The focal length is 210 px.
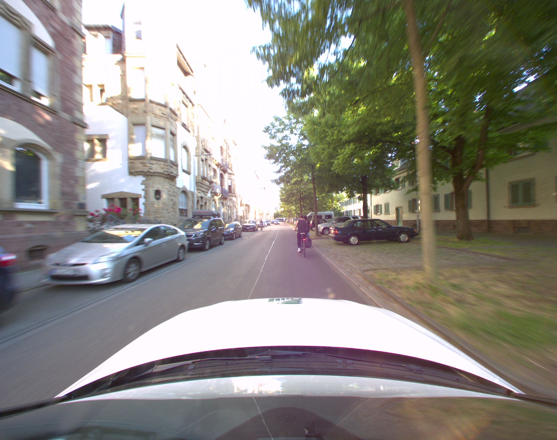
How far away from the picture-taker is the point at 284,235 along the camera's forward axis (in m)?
20.3

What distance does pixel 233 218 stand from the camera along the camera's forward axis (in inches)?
1285

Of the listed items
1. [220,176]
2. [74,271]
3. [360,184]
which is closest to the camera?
[74,271]

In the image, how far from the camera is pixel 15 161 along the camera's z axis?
608cm

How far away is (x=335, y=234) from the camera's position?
1202 cm

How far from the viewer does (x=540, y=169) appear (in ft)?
36.4

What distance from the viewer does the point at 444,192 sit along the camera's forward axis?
1775cm

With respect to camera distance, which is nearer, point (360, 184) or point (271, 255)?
point (271, 255)

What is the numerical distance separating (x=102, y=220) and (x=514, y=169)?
23.3 m

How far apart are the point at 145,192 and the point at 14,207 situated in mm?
7519

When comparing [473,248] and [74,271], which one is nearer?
[74,271]

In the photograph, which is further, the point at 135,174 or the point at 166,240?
the point at 135,174

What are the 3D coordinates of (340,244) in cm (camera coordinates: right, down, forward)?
(332, 147, 1184)

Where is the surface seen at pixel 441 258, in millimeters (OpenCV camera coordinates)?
(5420, 1350, 7112)

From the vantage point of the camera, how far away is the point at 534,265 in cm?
538

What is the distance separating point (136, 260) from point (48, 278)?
5.36 ft

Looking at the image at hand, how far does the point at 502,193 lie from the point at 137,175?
23038 millimetres

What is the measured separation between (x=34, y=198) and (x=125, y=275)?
5.28m

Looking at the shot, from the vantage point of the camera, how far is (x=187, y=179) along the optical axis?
1730cm

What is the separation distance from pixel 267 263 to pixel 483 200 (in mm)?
16089

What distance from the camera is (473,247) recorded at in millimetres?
8624

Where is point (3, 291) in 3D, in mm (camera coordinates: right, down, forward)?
(-4208, 1080, 3144)

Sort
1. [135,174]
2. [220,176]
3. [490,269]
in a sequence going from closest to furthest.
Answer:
[490,269] → [135,174] → [220,176]
